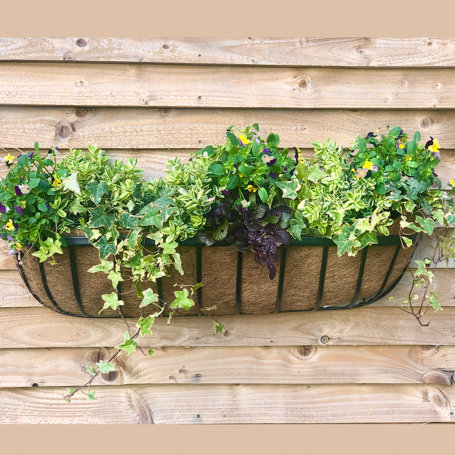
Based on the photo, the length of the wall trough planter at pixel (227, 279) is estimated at 0.7 m.
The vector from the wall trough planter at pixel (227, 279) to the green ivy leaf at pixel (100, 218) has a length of 0.3 m.
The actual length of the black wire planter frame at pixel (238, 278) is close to 0.7 m.
